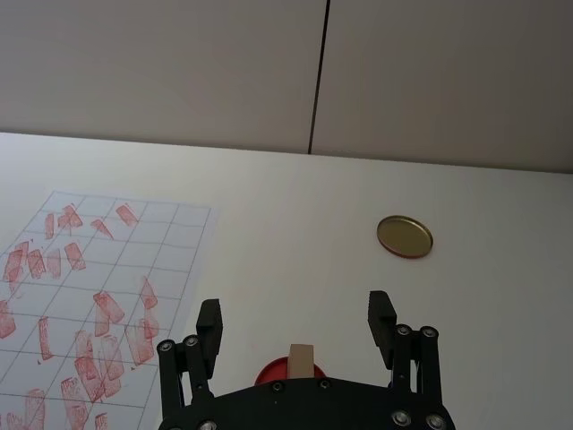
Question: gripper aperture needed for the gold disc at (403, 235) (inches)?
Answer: 2.6in.

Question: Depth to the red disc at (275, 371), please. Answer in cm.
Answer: 29.5cm.

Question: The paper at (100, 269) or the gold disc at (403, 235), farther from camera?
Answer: The gold disc.

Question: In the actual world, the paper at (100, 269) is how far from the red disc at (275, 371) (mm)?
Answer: 206mm.

